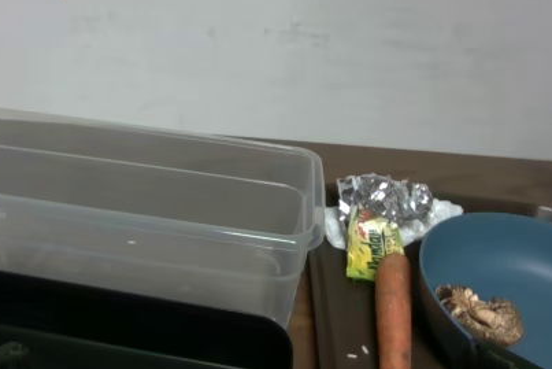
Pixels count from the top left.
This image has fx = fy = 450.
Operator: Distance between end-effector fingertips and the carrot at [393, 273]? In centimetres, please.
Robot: 27.1 centimetres in a straight line.
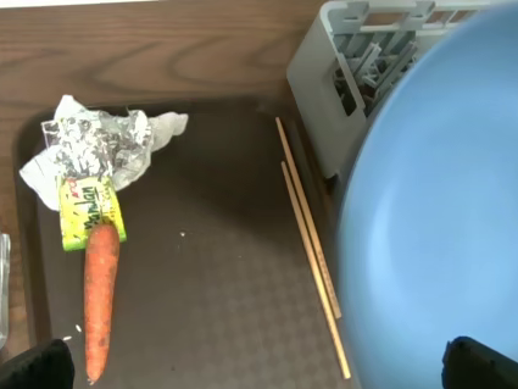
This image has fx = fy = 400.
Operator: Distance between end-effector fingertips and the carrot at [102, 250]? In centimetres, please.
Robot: 29.1 centimetres in a straight line.
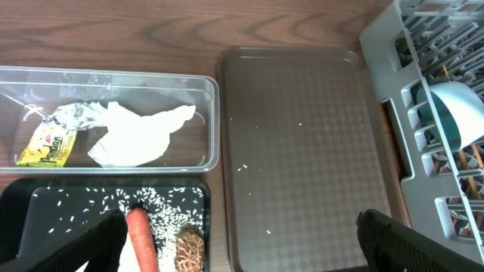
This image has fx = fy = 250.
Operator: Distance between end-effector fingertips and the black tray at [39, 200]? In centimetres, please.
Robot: 39.6 centimetres in a straight line.
